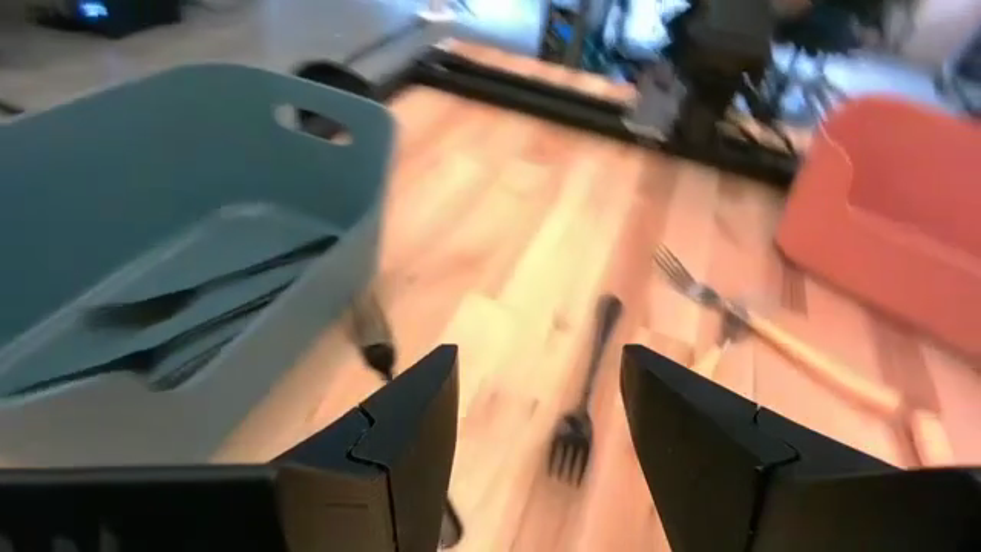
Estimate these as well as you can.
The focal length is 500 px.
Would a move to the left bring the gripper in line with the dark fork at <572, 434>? No.
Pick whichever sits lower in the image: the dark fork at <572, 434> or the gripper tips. The dark fork at <572, 434>.
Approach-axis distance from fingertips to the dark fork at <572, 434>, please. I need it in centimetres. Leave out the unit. 15.8
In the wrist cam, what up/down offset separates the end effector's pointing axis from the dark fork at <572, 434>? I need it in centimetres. 13.8 down
